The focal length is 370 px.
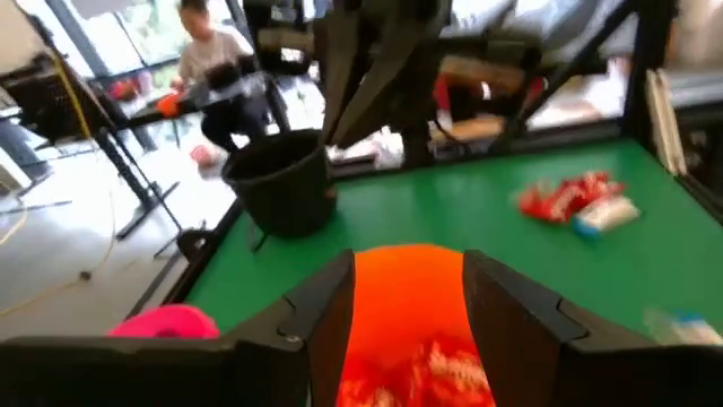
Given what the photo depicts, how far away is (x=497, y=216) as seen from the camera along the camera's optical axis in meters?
0.532

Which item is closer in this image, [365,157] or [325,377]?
[325,377]

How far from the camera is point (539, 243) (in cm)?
47.0

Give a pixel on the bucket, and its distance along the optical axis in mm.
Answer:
(279,192), 531 mm

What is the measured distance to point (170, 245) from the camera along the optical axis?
241.7 centimetres

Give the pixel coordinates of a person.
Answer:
[215, 57]

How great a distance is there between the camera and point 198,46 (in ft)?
8.171

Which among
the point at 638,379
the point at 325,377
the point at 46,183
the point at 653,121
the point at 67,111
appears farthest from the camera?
the point at 46,183

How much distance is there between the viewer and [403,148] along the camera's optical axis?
695mm

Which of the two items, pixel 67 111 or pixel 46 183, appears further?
pixel 46 183

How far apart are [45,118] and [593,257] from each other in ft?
9.086

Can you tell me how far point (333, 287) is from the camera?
8.0 cm

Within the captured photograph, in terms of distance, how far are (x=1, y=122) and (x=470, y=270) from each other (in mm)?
5169

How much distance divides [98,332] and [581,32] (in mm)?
2417

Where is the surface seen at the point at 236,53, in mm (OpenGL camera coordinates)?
(-881, 1057, -2502)

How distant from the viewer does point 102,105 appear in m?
2.099

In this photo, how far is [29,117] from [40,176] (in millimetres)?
2517

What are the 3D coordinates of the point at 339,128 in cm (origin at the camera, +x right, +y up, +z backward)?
(-1.3, 3.9, -18.2)

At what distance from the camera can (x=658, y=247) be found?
0.421m
